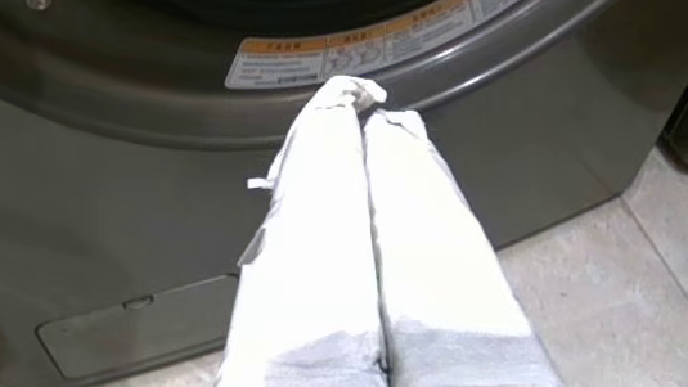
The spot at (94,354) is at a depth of 0.726 m.
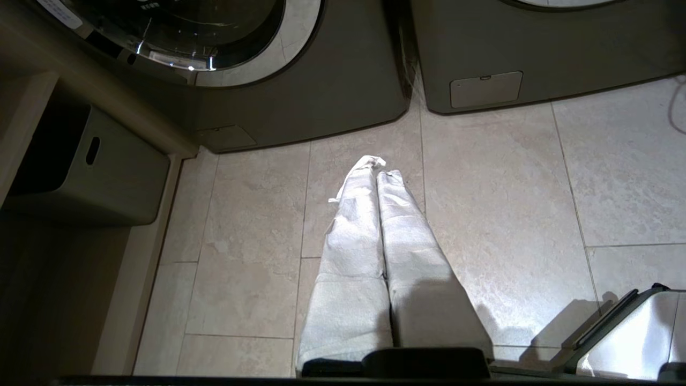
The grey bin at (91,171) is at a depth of 0.914 m.
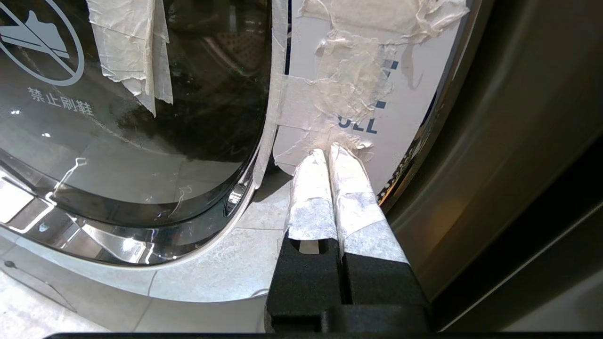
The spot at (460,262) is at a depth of 0.220 m.
